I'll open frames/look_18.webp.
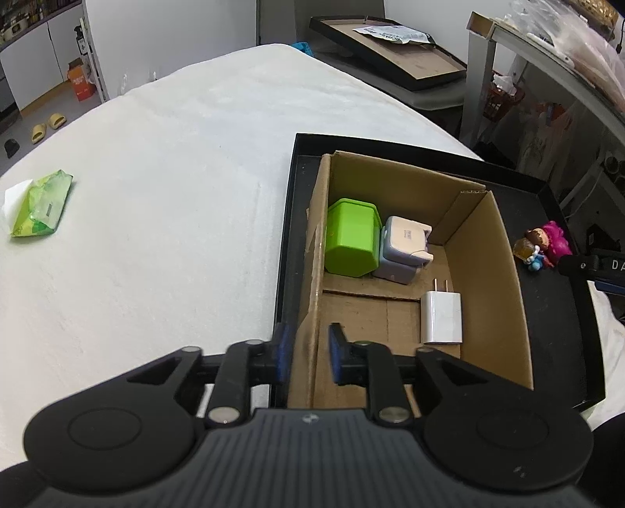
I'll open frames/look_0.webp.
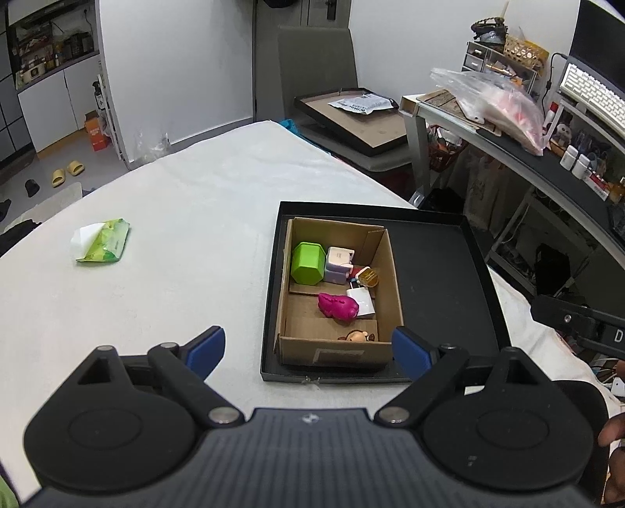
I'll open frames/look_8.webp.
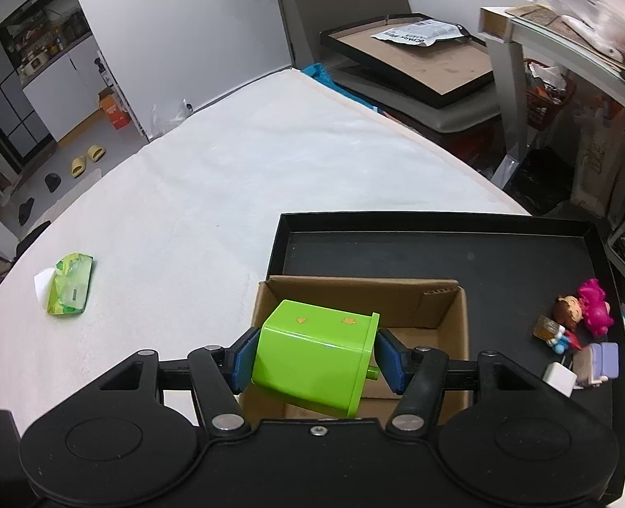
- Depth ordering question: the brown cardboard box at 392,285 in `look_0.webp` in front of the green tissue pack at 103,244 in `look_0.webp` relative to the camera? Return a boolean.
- True
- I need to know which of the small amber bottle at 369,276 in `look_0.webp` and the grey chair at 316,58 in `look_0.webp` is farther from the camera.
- The grey chair is the farther one.
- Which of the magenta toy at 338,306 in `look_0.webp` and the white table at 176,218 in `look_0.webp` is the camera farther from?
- Probably the white table.
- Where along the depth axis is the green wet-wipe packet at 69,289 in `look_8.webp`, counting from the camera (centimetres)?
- Looks like 35.8 centimeters.
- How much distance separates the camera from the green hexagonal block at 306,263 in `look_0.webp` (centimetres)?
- Around 44.1 centimeters.
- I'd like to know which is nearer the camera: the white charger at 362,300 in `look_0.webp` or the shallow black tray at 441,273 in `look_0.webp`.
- That would be the white charger.
